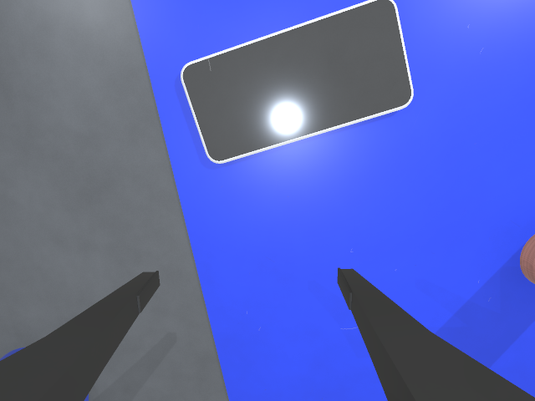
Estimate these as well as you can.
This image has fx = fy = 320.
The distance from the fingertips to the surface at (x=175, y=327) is 17.3 centimeters.
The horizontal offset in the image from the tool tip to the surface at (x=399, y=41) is 9.2 centimeters to the right.
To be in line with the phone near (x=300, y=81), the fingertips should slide 2.9 centimeters to the right.
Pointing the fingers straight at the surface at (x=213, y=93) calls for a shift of 2.9 centimeters to the left and 8.3 centimeters up.
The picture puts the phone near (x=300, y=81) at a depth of 21.2 centimeters.
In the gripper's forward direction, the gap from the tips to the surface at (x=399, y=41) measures 10.0 centimeters.
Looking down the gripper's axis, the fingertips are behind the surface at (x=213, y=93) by 10.5 centimeters.
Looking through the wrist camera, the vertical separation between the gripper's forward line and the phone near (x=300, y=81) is 9.0 centimeters up.
